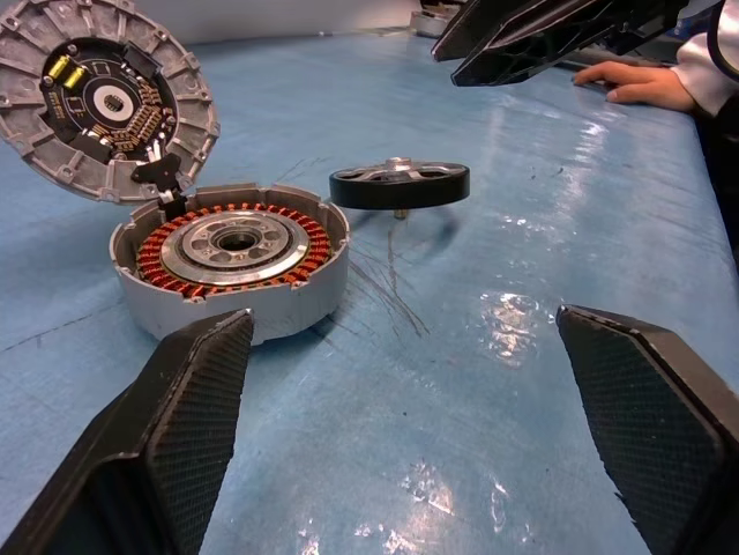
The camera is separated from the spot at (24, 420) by 16.3 cm.
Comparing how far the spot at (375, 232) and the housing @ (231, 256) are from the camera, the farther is the spot at (375, 232).
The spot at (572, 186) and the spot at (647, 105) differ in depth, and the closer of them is the spot at (572, 186).
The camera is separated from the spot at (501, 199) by 34.6 cm.
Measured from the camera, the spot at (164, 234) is 21.3 cm away.
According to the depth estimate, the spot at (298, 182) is 33.5 cm from the camera.
